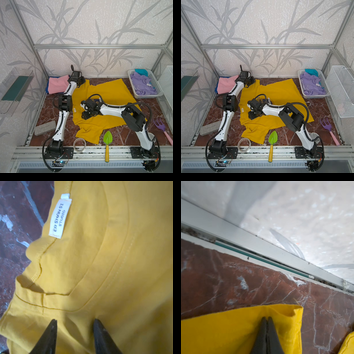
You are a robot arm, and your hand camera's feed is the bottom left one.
Is the distance from the camera to the collar at (115, 256) smaller than the distance from the camera to pixel (19, 307)?
A) Yes
B) No
A)
For this image, determine the depth of pixel (73, 217).
A) 5.9 centimeters
B) 3.4 centimeters
C) 17.2 centimeters
D) 10.0 centimeters
D)
Range to pixel (157, 211)?
A) 8.4 centimeters
B) 4.3 centimeters
C) 2.2 centimeters
D) 1.1 centimeters
A)
Estimate the distance between the camera and pixel (73, 207).
A) 14.9 centimeters
B) 10.1 centimeters
B)
Which sits further from the lens, pixel (136, 221) or pixel (36, 293)?
A) pixel (36, 293)
B) pixel (136, 221)
A)
What's the spatial distance between the collar at (115, 256) and pixel (157, 211)?
A) 4.3 centimeters
B) 2.8 centimeters
A)
Depth of pixel (90, 245) from the viewer?
A) 16.5 centimeters
B) 3.3 centimeters
C) 5.7 centimeters
D) 9.7 centimeters
D)
